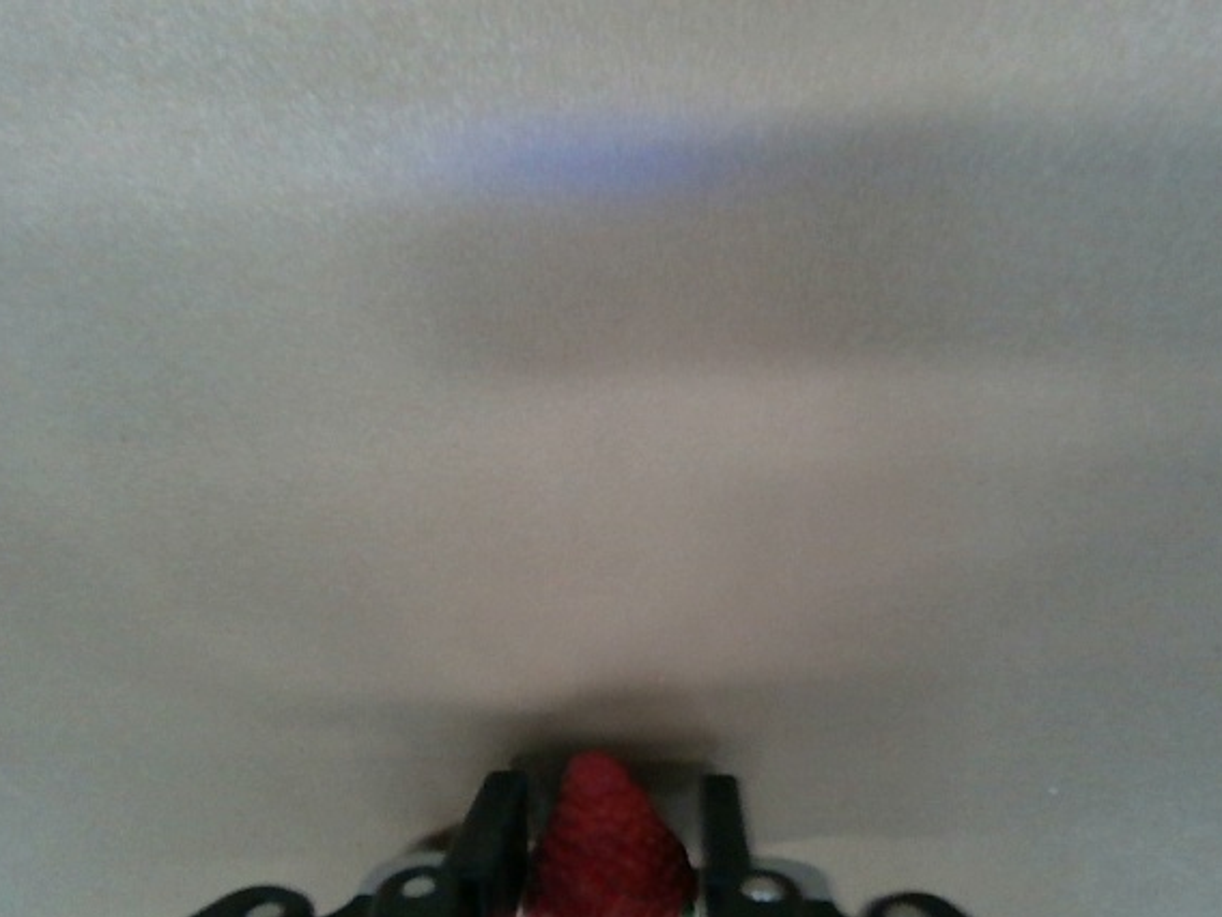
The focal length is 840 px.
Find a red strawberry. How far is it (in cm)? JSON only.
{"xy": [614, 881], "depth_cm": 13.6}
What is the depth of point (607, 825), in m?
0.141
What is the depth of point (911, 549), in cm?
13.9
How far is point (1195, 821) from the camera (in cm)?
16.2
